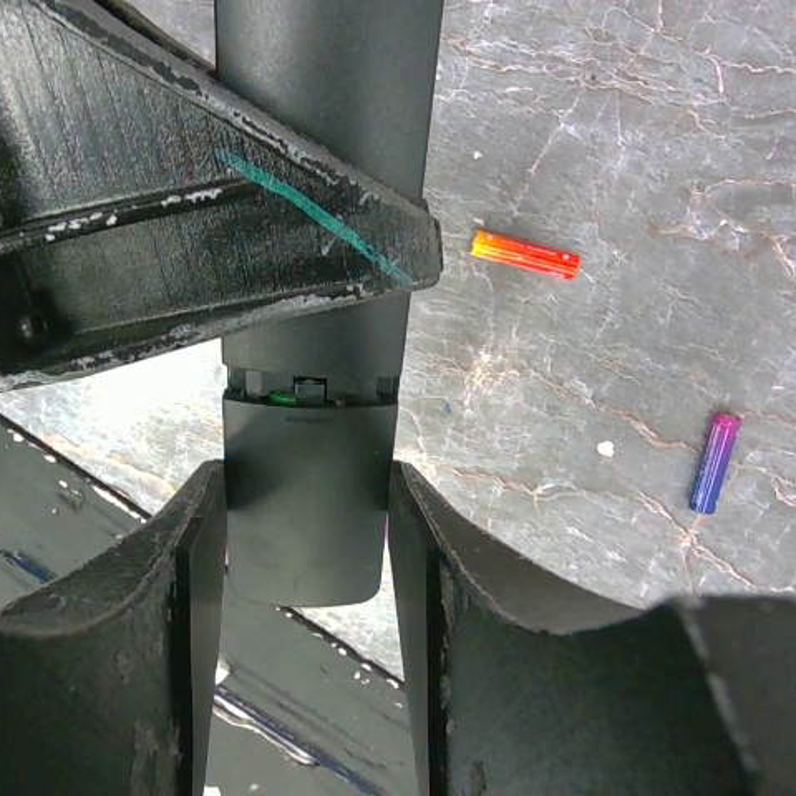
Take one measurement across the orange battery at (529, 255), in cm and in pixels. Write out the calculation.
Actual size ≈ 4.3 cm
Edges: (473, 241), (577, 268)
Size in pixels = √((577 - 473)² + (268 - 241)²) = 107 px
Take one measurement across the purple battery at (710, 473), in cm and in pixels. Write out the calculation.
Actual size ≈ 4.2 cm
Edges: (700, 510), (728, 415)
Size in pixels = √((728 - 700)² + (510 - 415)²) = 99 px
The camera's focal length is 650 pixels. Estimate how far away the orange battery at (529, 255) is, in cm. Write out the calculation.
Distance = focal length × actual size / size in pixels = 650 × 4.3 / 107 = 26.1 cm
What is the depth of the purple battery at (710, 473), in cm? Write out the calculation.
Distance = focal length × actual size / size in pixels = 650 × 4.2 / 99 = 27.6 cm
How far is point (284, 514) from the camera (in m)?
0.146
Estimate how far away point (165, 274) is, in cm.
11.6
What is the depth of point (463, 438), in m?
0.288
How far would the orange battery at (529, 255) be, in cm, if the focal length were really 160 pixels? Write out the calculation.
Distance = focal length × actual size / size in pixels = 160 × 4.3 / 107 = 6.4 cm
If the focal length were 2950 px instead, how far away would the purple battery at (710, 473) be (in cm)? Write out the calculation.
Distance = focal length × actual size / size in pixels = 2950 × 4.2 / 99 = 125.2 cm
